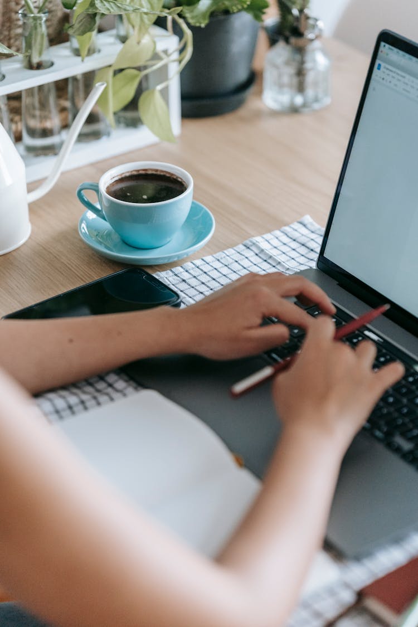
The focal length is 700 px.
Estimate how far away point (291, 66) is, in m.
1.28
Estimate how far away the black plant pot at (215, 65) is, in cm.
125.0
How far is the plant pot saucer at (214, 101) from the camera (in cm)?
128.1
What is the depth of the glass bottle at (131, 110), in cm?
118.8
